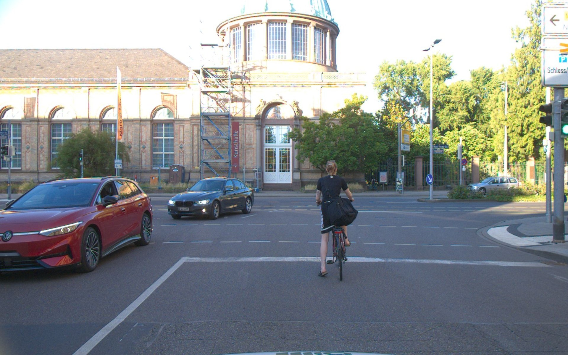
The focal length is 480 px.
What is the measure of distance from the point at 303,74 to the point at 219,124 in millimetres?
8960

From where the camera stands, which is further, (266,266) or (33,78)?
(33,78)

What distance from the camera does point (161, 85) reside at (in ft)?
148

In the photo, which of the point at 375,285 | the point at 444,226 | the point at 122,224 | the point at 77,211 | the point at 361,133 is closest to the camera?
the point at 375,285

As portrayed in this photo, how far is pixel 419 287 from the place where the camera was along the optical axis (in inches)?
262

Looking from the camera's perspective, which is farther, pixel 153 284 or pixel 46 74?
pixel 46 74

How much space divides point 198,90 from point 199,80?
0.88 m

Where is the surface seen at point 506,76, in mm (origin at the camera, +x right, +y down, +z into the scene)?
(21880, -9358, 47955)

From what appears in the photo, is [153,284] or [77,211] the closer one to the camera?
[153,284]

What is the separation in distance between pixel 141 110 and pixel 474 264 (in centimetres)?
4156

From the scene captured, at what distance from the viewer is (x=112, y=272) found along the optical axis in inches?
307

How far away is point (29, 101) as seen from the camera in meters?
46.0

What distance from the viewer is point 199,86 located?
44.7 meters

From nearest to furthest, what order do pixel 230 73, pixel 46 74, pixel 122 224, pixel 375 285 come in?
pixel 375 285 < pixel 122 224 < pixel 230 73 < pixel 46 74

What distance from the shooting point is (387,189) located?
4502 centimetres

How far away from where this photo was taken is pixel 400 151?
47482 mm

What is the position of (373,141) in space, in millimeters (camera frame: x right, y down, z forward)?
(7617, -2844, 43052)

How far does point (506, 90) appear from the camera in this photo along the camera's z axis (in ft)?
152

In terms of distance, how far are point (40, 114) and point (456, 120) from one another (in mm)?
55919

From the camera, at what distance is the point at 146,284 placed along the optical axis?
6940 millimetres

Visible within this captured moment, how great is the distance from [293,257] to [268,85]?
36842mm

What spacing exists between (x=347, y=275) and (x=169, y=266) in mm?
3104

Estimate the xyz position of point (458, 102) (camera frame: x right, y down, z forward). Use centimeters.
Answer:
(2667, -1080, 7514)
